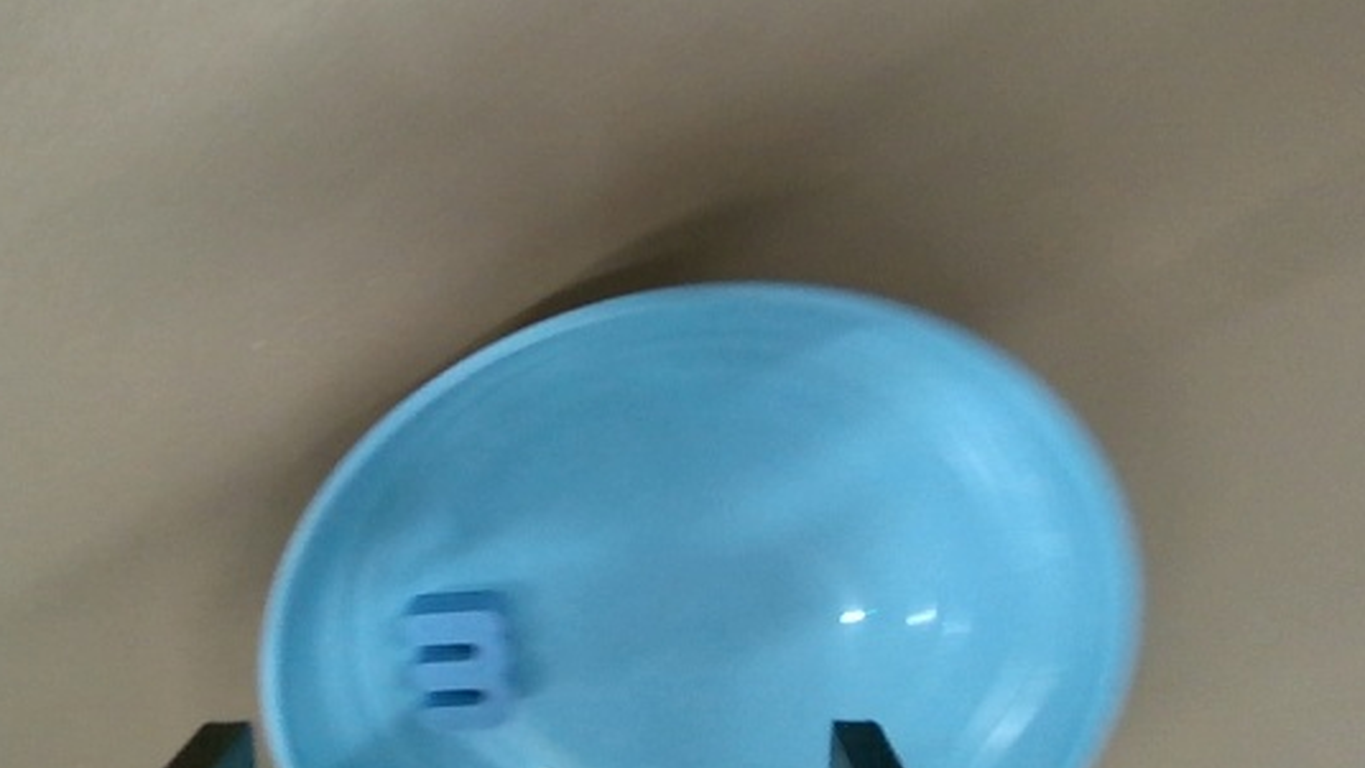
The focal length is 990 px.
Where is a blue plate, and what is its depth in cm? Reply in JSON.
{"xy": [687, 526], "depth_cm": 22.8}
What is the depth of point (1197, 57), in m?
0.203
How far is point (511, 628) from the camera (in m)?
0.235
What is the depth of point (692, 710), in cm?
24.8
